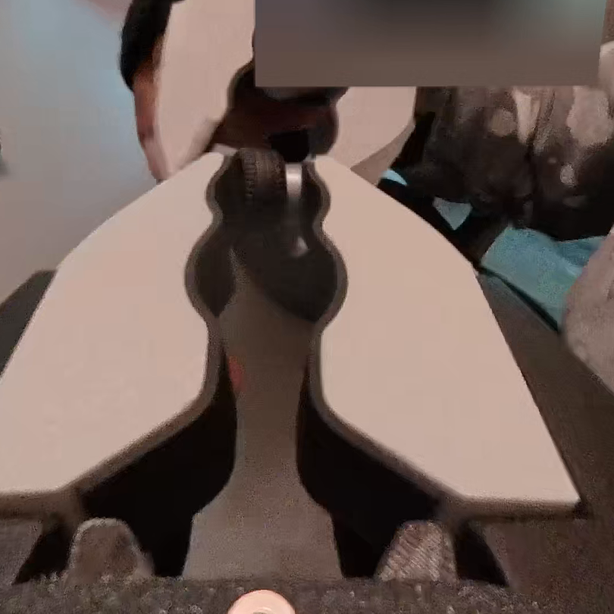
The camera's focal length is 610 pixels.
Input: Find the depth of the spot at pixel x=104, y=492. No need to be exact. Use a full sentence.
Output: The camera is separated from the spot at pixel x=104, y=492 by 7 cm.
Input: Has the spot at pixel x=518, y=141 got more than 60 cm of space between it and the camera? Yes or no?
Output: No
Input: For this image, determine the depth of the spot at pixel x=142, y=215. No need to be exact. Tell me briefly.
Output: The spot at pixel x=142, y=215 sits 10 cm from the camera.
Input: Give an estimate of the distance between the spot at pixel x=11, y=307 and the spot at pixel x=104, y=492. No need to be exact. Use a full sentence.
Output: The actual distance between the spot at pixel x=11, y=307 and the spot at pixel x=104, y=492 is close to 3 cm.
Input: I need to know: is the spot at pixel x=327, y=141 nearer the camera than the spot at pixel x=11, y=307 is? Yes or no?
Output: No
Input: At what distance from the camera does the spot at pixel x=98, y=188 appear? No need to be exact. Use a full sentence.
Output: The camera sees the spot at pixel x=98, y=188 at a depth of 32 cm.
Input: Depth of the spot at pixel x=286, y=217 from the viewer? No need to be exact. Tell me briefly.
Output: The spot at pixel x=286, y=217 sits 14 cm from the camera.
